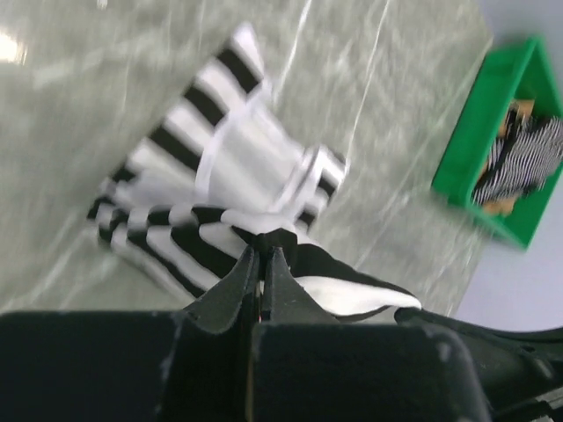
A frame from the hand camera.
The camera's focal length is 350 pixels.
<question>Depth comparison between the surface at (193, 16) and the surface at (232, 246): which is farther?</question>
<answer>surface at (193, 16)</answer>
<question>Find the real distance, not the image one, between the surface at (505, 201) and the surface at (530, 359). (in cm) Number only.</question>
<answer>51.0</answer>
<question>What's the range from the camera to the surface at (476, 286)? (in cm) Number only.</question>
<answer>74.3</answer>
<question>distance camera the surface at (530, 359)
(in cm) Number only.</question>
<answer>20.8</answer>
<question>Need the farther of the surface at (505, 201) and the surface at (152, 295) from the camera.</question>
<answer>surface at (505, 201)</answer>
<question>Need depth of the surface at (346, 195) from the camera. (in cm) Number only.</question>
<answer>40.2</answer>
<question>Based on this photo, what's the distance between the surface at (346, 195) and the surface at (193, 16)? (in cm) Number only.</question>
<answer>24.2</answer>
